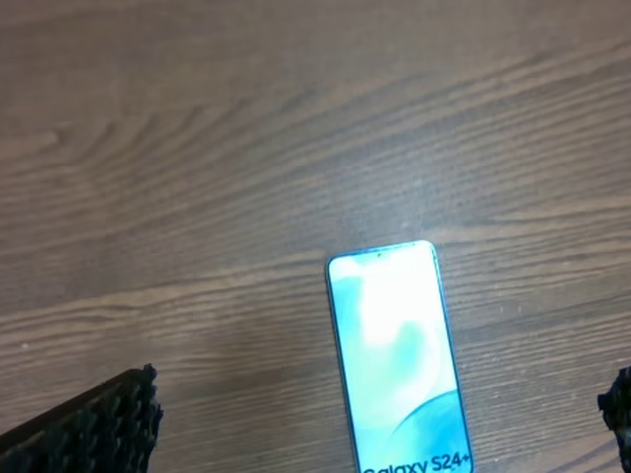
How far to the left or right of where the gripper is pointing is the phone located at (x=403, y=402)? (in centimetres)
2.3 cm to the right
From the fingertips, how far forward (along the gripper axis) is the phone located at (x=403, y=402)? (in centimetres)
14.4 cm
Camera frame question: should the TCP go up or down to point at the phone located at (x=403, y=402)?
down
